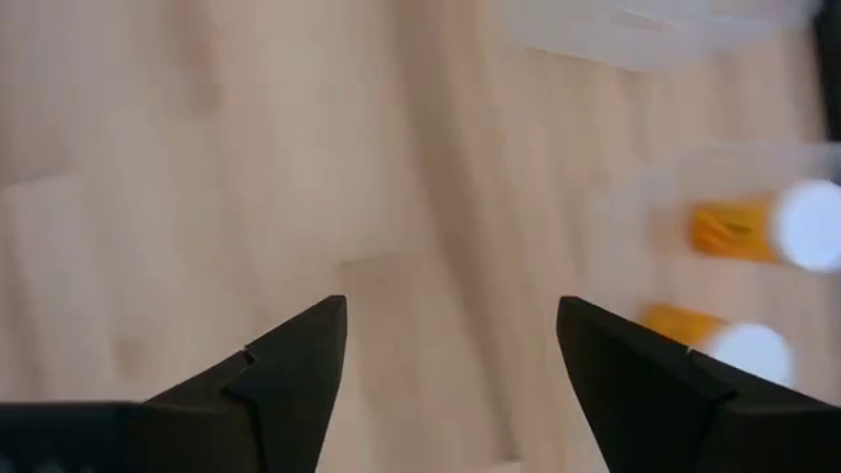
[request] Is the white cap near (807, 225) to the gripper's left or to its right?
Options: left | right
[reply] right
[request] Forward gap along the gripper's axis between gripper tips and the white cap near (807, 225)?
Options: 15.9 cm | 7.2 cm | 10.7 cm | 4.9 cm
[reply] 10.7 cm
